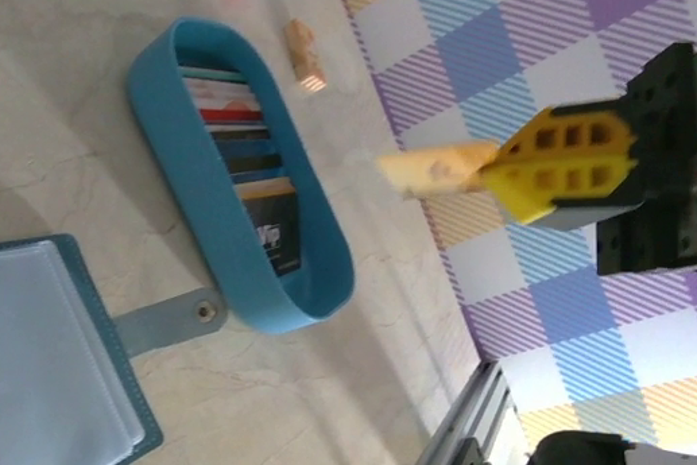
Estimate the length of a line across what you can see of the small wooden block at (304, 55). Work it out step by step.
Real span ≈ 6.8 cm
Endpoints: (295, 19), (314, 91)
Span in pixels = √((314 − 295)² + (91 − 19)²) = 74 px
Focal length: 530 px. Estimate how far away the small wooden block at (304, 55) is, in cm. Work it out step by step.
Distance from the camera = focal length × real span / span in pixels = 530 × 6.8 / 74 = 48.7 cm
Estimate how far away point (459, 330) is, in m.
0.660
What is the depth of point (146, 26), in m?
0.330
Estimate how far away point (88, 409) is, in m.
0.213
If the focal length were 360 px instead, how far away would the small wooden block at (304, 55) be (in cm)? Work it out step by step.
Distance from the camera = focal length × real span / span in pixels = 360 × 6.8 / 74 = 33.1 cm
